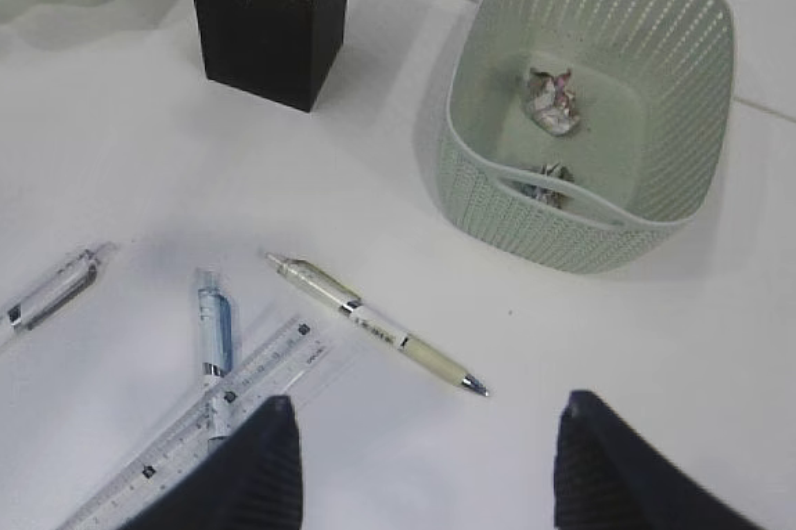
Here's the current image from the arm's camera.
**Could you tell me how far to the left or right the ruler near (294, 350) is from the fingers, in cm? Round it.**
left 7 cm

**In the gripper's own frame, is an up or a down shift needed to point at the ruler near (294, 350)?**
down

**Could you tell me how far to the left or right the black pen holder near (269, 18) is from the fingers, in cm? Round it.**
left 8 cm

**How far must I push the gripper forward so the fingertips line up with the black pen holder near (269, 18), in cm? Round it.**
about 32 cm

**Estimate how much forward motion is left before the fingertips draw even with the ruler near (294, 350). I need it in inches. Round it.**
about 9 in

